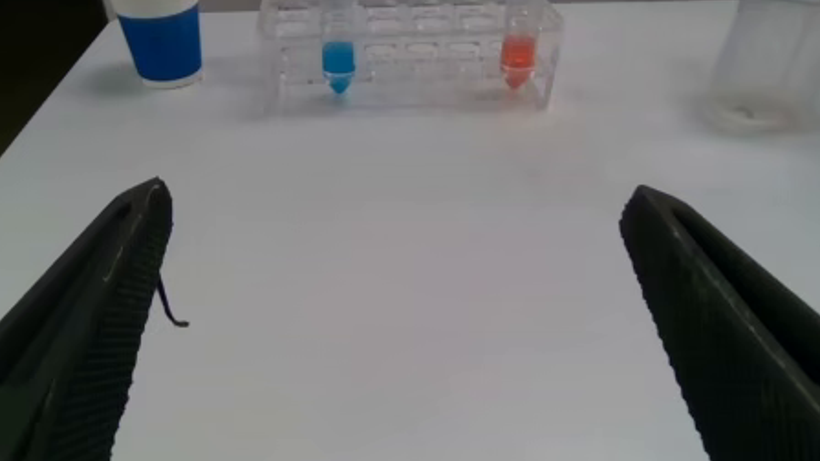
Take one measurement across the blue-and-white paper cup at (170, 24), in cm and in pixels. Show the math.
True span ≈ 6.4 cm
Opposite edges: (121, 26), (197, 24)
Span in pixels = √((197 - 121)² + (26 - 24)²) = 76 px
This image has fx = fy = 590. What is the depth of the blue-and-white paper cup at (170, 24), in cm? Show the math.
Distance from the camera = focal length × true span / span in pixels = 590 × 6.4 / 76 = 49.7 cm
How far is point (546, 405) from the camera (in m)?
0.278
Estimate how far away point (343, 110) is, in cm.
49.4
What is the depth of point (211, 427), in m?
0.274
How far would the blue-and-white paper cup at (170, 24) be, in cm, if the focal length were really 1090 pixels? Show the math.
Distance from the camera = focal length × true span / span in pixels = 1090 × 6.4 / 76 = 91.8 cm
